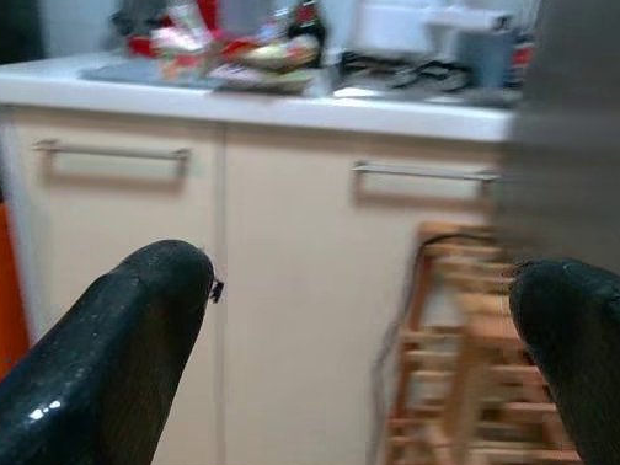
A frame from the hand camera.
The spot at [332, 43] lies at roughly 115 centimetres from the camera.
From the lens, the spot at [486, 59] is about 97 centimetres away.
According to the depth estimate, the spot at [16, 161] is 70 centimetres from the camera.
